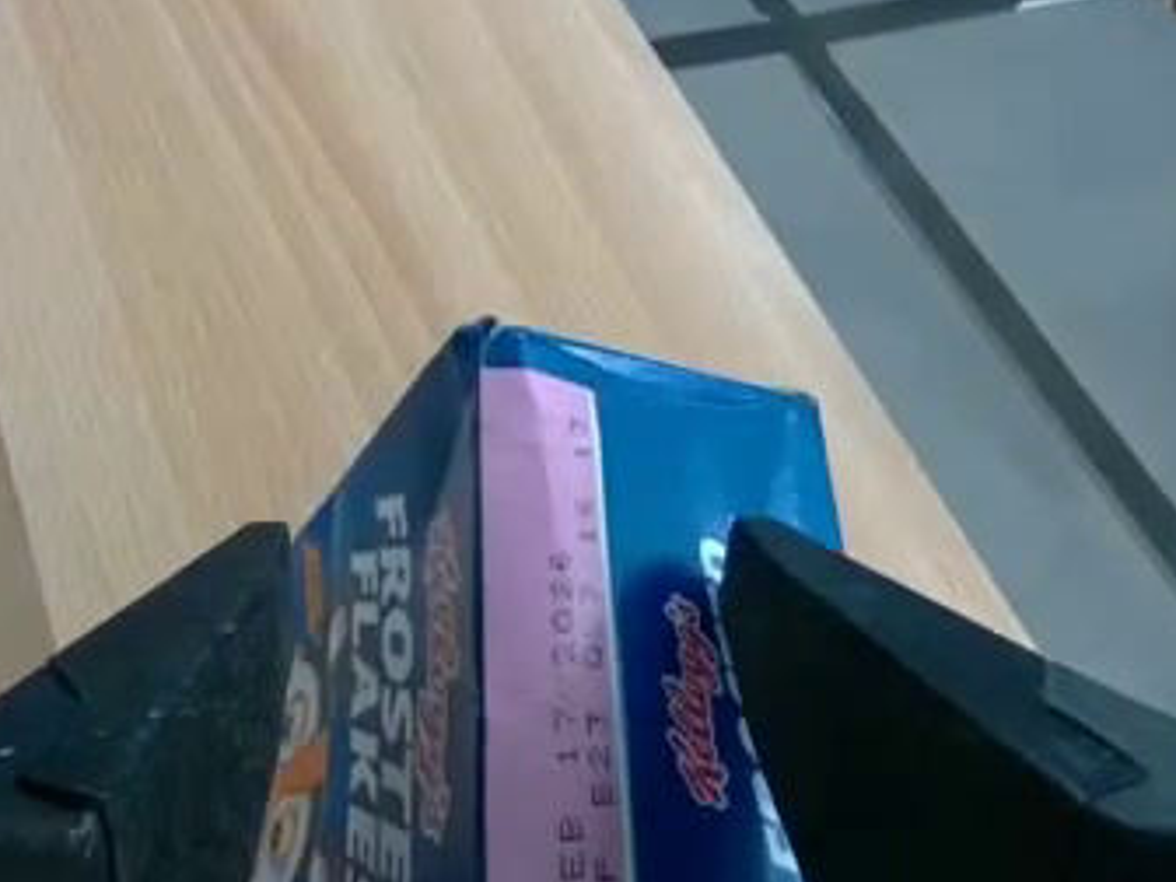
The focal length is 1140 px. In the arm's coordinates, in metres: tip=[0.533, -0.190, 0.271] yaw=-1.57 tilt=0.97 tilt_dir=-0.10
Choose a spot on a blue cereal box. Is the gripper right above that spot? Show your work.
Blue cereal box: pixel (523, 855)
Spot straight below the gripper: (537, 576)
Offset right in the picture ≈ -0.003 m
Offset up in the picture ≈ -0.026 m
Picture right, in the arm's axes = (cos(yaw), sin(yaw)) = (cos(-1.57), sin(-1.57)) = (0.001, -1.000)
Picture up, in the arm's axes = (-sin(yaw), cos(yaw)) = (1.000, 0.001)
Move = offset right × picture right + offset up × picture up = -0.003 × (0.001, -1.000) + (-0.026) × (1.000, 0.001) = (-0.026, 0.003) m
Target = tip + move = (0.533, -0.190) + (-0.026, 0.003) = (0.507, -0.187) m
Length of the move = √((-0.026)² + 0.003²) = 0.026 m
Lined up (within 0.02 m)? 0.026 ≥ 0.02, so no
